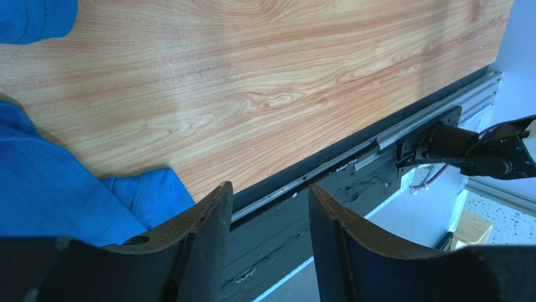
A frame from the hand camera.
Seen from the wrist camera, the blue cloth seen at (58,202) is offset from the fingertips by 12 cm to the left.
